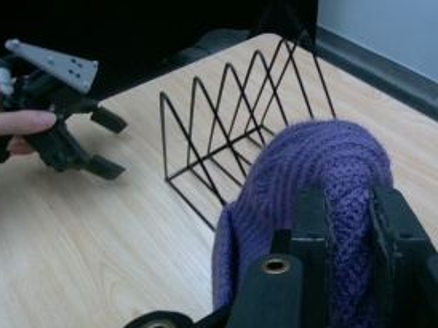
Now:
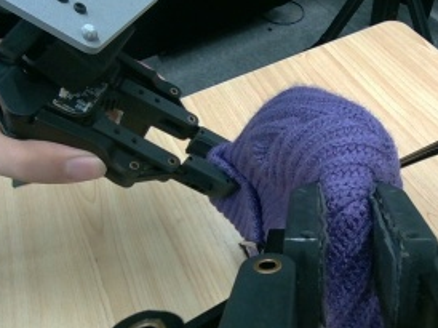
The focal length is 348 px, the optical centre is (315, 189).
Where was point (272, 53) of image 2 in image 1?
hidden
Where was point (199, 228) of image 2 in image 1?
[134, 178]
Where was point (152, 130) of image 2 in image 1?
[86, 124]
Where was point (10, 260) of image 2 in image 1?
out of view
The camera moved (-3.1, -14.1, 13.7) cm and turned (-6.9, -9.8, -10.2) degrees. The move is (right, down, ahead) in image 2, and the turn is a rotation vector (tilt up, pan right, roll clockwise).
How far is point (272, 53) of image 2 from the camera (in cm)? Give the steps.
Match in image 1: hidden, so can't triangulate
Depth by eye ≈ 143.1 cm
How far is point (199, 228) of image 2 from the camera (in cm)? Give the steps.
Match in image 1: (134, 178)
Lens distortion: small
Corrected for the turn = (134, 178) rotated by (6.9, 9.8, 10.2) degrees = (210, 113)
Shift in y = 113 − 228 = -115 px
Pixels from centre = 113 − 189 = -76 px
Depth = (focal length × move down − pixels from centre × move ahead) ÷ shift = (348 × (-14.1) − (-76) × 13.7) ÷ (-115) = (-4906.8 − (-1041.2)) ÷ (-115) = -3865.6 ÷ (-115) = 33.6 cm
